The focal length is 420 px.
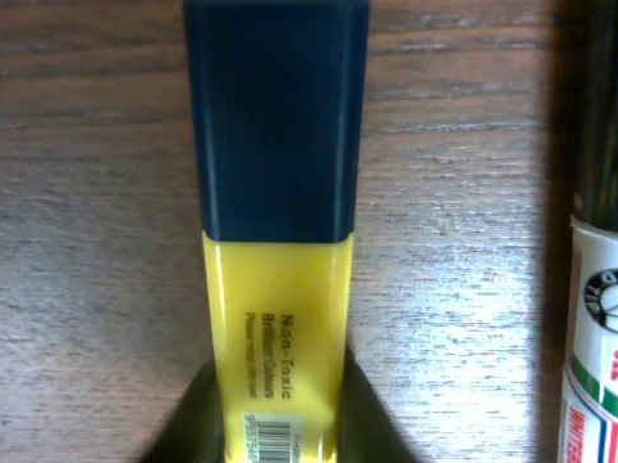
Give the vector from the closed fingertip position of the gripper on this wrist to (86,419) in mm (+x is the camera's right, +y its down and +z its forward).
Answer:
(-52, 15, 10)

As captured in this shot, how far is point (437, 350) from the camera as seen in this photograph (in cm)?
9.5

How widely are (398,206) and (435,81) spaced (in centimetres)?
2.3

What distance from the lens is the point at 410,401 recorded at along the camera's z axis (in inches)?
4.01

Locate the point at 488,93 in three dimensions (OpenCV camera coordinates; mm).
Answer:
(30, -24, 73)

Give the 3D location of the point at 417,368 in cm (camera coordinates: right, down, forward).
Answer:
(2.5, 3.1, 9.7)

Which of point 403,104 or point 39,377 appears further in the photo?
point 39,377

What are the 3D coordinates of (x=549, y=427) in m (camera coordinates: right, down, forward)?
(0.059, 0.048, 0.106)

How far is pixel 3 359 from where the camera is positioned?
9.6 centimetres

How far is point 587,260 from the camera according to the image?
74mm

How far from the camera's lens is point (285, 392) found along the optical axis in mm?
74

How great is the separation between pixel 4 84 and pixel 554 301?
4.49 inches

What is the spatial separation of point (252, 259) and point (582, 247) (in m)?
0.06

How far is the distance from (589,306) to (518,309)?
0.01 metres

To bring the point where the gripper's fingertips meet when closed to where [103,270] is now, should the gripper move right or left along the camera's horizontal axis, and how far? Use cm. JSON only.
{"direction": "left", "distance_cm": 3.7}

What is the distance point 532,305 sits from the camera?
0.296ft

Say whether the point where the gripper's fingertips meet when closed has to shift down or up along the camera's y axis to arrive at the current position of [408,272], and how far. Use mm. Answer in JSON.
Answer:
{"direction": "up", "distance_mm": 26}

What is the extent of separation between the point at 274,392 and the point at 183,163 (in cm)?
4.5

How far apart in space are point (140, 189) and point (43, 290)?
0.114ft

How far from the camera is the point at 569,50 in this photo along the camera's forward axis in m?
0.07

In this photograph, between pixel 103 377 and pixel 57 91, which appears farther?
pixel 103 377

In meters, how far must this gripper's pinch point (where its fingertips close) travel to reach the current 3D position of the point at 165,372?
0.03

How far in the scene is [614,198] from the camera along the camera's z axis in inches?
2.64

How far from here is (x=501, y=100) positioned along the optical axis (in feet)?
0.24
